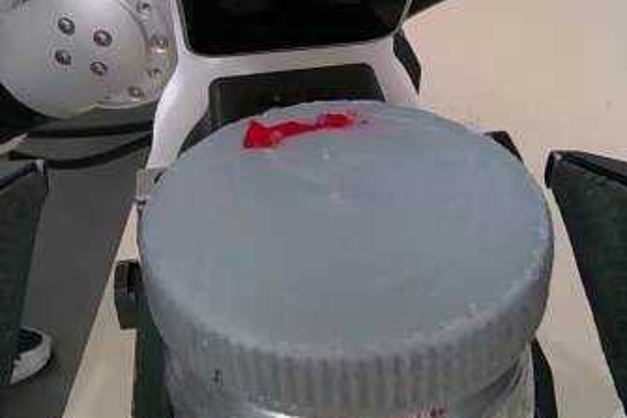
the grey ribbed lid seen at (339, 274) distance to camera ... 7.0 cm
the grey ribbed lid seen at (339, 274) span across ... 4.2 cm
